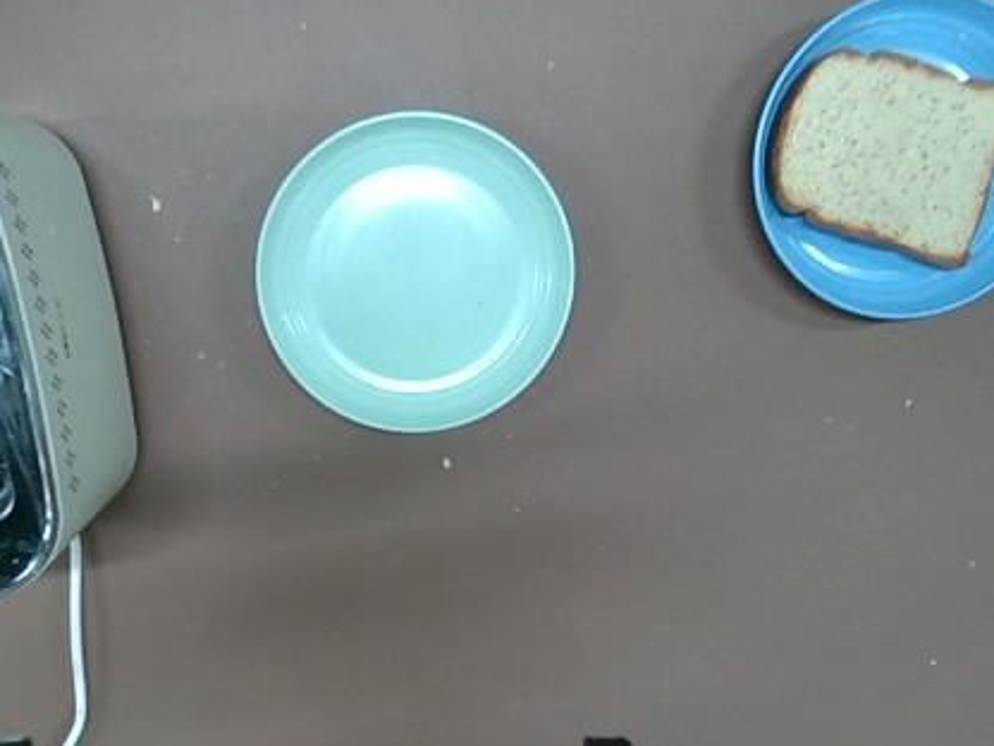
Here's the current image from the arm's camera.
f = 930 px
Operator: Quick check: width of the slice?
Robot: 136 millimeters.
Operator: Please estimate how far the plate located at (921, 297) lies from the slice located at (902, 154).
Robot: 93 millimeters.
